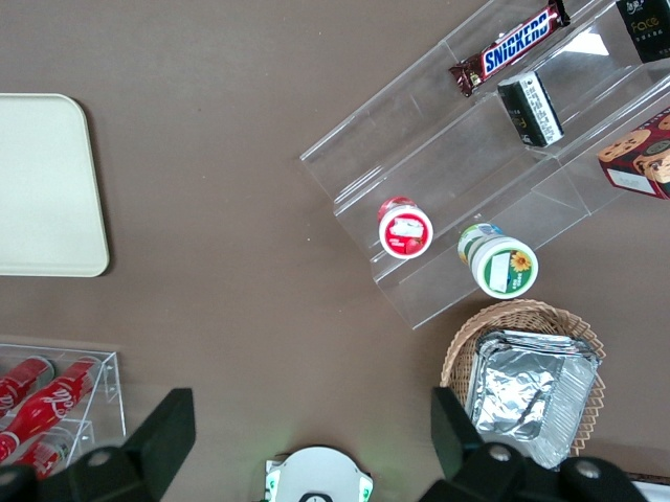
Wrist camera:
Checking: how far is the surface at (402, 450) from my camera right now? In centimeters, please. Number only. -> 71
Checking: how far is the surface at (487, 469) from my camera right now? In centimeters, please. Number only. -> 9
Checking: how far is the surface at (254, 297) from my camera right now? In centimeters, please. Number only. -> 63
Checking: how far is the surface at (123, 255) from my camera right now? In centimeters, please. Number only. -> 62
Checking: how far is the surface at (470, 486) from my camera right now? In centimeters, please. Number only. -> 8
